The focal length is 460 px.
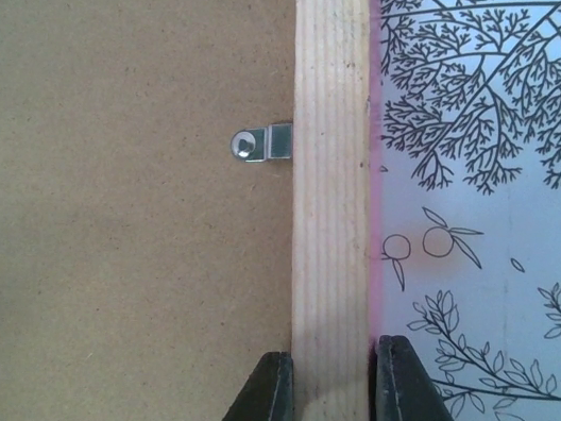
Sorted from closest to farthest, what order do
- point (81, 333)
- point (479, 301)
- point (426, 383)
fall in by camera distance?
point (426, 383)
point (479, 301)
point (81, 333)

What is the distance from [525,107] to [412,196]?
3.0 cm

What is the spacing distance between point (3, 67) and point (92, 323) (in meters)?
0.08

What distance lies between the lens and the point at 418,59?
0.342 feet

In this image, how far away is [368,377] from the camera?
0.08 meters

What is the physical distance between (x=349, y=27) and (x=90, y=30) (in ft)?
0.24

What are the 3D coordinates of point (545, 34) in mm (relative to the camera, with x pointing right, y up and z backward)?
(57, 38, -95)

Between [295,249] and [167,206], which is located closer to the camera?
[295,249]

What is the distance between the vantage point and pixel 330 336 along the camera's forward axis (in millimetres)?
86

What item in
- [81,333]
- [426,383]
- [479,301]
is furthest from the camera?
[81,333]

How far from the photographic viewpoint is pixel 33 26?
0.433 feet

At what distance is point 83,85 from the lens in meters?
0.12

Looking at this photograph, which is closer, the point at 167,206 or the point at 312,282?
the point at 312,282

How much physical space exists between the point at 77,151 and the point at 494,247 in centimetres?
10.6

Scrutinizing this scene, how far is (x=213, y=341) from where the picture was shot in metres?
0.11

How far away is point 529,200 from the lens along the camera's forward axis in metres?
0.09

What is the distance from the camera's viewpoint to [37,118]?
5.06 inches

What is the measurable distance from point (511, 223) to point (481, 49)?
0.129 feet

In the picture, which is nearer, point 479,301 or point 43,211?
point 479,301

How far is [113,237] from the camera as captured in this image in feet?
0.38

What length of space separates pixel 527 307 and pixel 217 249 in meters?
0.07

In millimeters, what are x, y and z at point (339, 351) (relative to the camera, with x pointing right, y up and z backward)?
(11, -27, -85)

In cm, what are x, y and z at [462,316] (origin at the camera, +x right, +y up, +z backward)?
(3.9, -2.3, -9.6)
